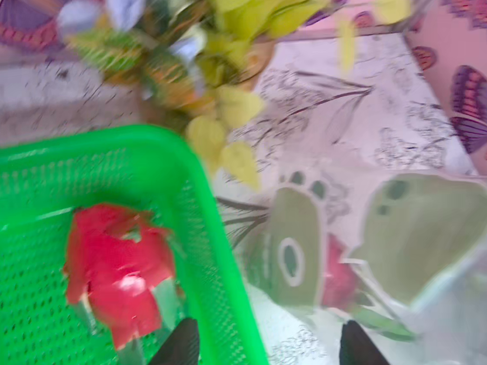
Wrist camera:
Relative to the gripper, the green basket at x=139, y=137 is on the left.
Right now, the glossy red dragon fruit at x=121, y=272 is 8.3 in from the gripper tips.
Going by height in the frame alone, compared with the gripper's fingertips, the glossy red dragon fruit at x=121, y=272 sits higher.
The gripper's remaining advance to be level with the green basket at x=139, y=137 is 8.8 in.
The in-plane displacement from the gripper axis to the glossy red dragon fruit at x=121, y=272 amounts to 5.2 in to the left and 4.0 in down.
